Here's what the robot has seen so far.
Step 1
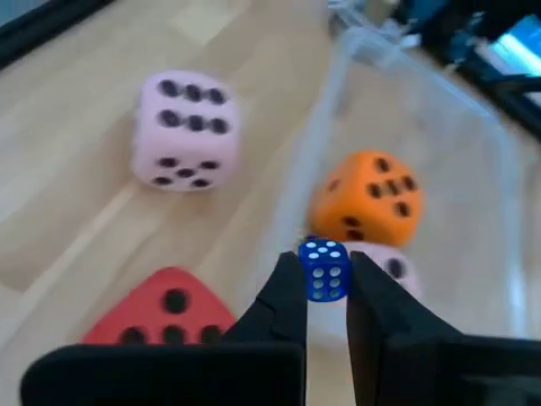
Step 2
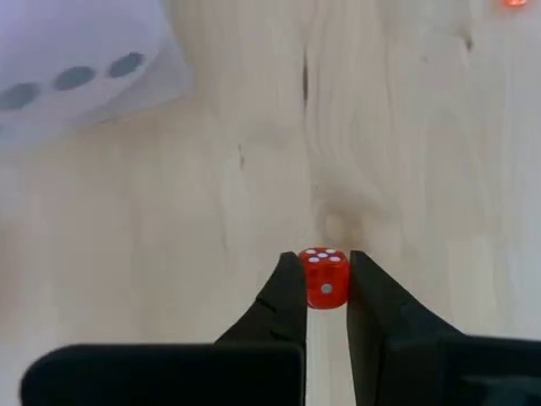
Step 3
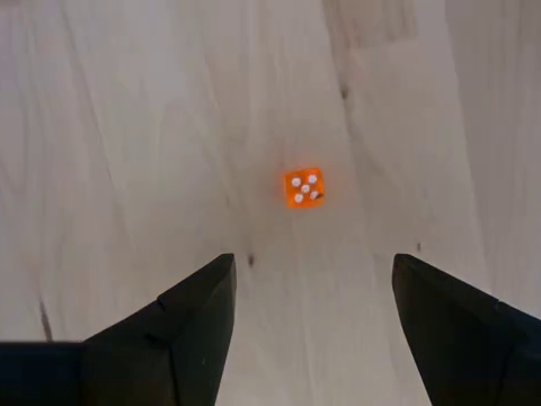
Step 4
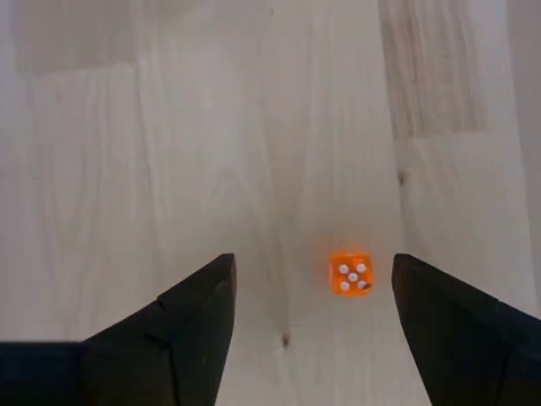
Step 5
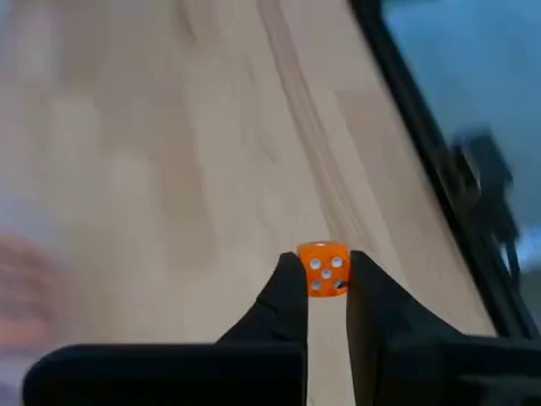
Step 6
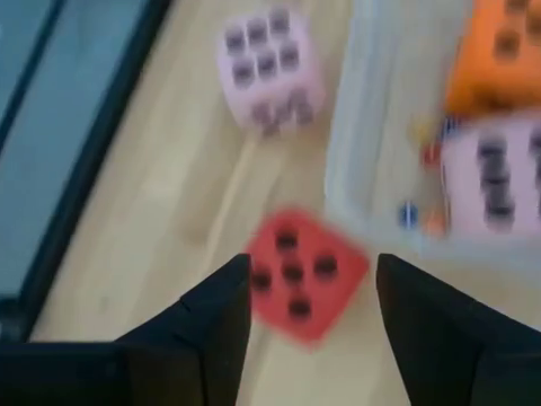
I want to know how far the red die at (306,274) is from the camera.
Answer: That's 9.3 inches.
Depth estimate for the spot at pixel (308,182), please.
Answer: Depth: 13.0 inches.
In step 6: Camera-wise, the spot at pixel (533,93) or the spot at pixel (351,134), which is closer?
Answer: The spot at pixel (533,93), it seems.
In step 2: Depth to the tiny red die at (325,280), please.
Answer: Somewhere near 3.6 inches.
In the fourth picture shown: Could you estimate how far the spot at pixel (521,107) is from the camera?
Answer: Roughly 5.8 inches from the viewpoint.
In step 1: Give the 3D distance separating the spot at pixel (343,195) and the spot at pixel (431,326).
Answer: Roughly 10.7 inches.
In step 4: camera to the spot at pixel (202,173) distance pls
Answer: Looks like 5.8 inches.
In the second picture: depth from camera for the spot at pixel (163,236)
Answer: 6.9 inches from the camera.
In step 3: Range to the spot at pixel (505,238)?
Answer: The camera is 6.3 inches from the spot at pixel (505,238).
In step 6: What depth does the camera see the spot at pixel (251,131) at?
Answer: It's about 14.0 inches away.
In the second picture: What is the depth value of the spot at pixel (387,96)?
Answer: The spot at pixel (387,96) sits about 7.2 inches away.
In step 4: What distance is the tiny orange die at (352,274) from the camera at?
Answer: Close to 5.3 inches.
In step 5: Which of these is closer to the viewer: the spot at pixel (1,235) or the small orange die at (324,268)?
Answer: I'd say the small orange die at (324,268).
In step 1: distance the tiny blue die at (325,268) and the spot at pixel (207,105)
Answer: approx 8.6 inches
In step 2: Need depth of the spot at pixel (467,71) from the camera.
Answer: It's roughly 7.2 inches from the lens.
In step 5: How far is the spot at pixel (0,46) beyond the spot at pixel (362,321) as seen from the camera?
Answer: 13.1 inches farther.
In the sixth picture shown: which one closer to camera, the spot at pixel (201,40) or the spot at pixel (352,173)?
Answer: It's the spot at pixel (352,173).
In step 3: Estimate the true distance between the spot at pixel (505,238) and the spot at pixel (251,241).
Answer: Close to 4.4 inches.
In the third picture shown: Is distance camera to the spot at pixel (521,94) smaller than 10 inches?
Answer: Yes.
